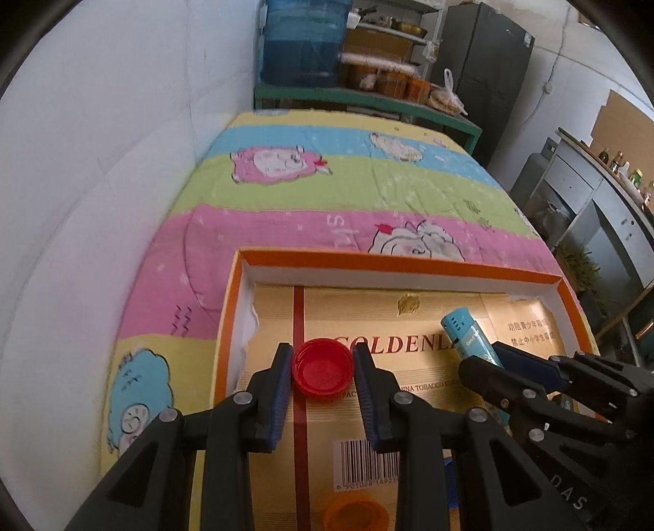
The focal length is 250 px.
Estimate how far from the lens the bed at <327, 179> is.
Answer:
Approximately 25.6 cm.
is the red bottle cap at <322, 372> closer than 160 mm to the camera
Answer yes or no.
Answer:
yes
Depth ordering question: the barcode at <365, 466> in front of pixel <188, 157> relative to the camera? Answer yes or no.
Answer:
yes
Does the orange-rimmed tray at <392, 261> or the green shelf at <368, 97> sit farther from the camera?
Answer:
My answer is the green shelf.
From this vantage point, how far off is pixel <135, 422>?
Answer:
Somewhere near 9.7 cm.
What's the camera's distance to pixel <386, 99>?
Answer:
Looks like 61.6 cm.
